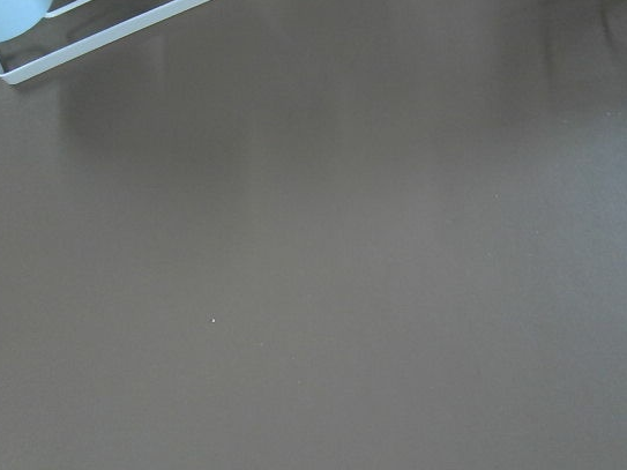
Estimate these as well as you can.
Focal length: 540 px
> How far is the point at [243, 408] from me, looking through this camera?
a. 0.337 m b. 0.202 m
a
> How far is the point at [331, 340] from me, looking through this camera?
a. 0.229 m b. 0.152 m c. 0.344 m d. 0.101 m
c
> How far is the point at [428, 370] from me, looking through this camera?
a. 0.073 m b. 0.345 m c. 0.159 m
b
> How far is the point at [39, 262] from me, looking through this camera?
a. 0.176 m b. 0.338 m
b
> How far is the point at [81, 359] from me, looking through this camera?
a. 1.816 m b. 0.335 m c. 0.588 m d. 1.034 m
b
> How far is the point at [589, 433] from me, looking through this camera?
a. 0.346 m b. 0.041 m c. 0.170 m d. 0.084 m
a
